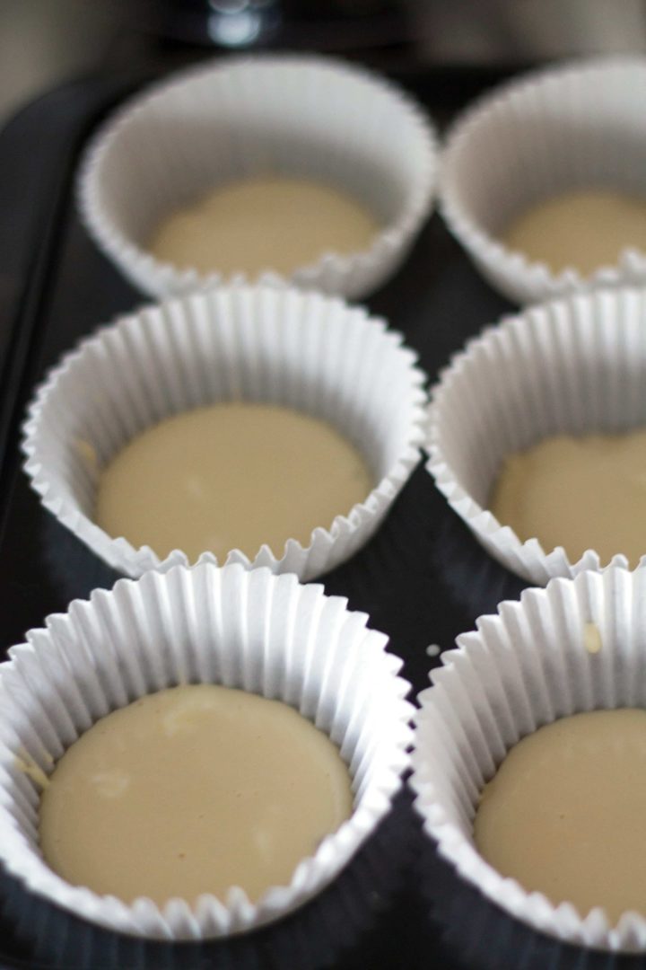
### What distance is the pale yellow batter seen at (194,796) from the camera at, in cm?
Roughly 32.6 cm.

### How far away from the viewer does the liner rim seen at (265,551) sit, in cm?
Depth: 33.4 cm.

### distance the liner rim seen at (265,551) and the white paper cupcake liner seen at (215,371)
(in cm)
I get 6.8 cm.

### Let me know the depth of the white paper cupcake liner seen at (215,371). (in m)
Approximately 0.393 m.

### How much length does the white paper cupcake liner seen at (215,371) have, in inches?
close to 2.9 in

